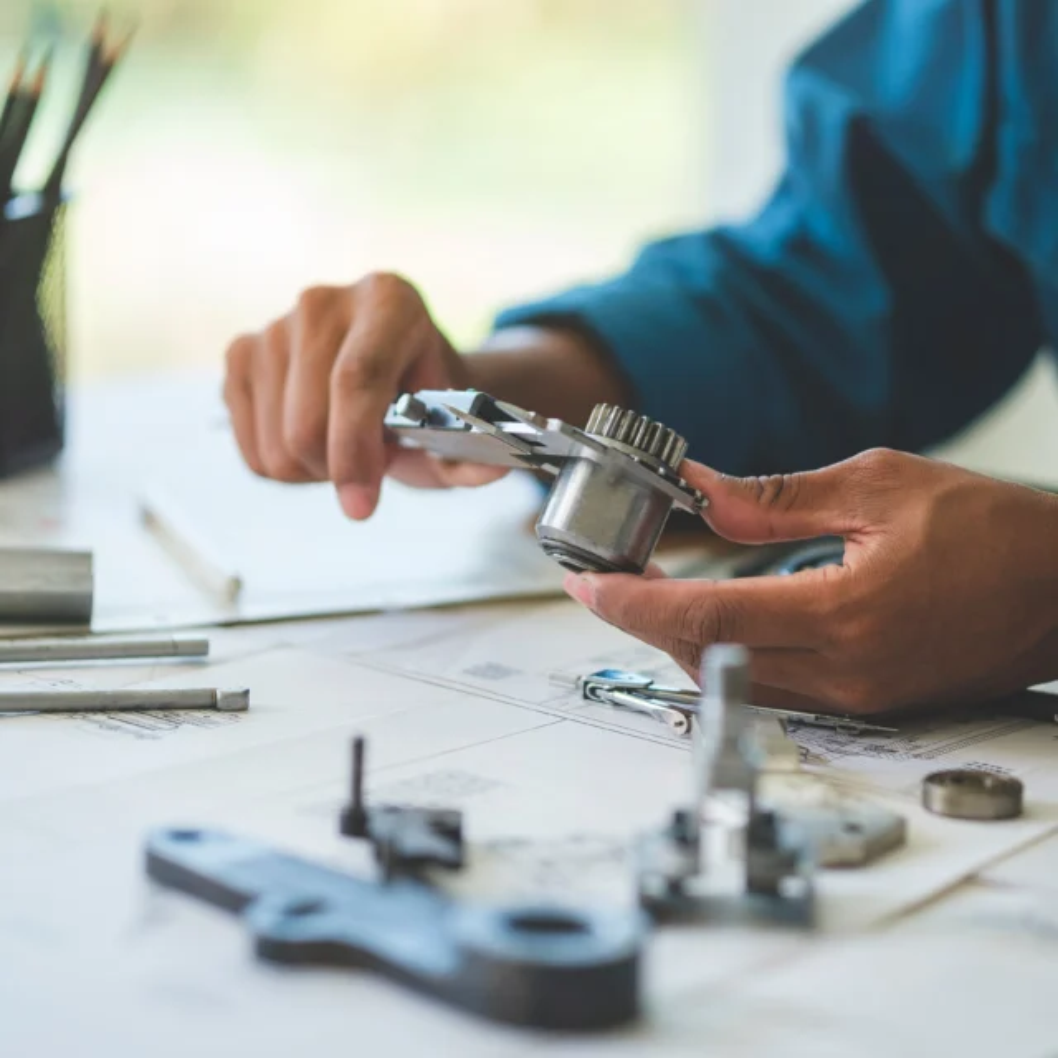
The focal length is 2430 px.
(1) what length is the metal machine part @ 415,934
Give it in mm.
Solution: roughly 118 millimeters
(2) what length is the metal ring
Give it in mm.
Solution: roughly 27 millimeters
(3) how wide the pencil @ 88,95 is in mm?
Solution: roughly 8 millimeters
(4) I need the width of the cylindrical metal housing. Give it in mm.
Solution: roughly 36 millimeters
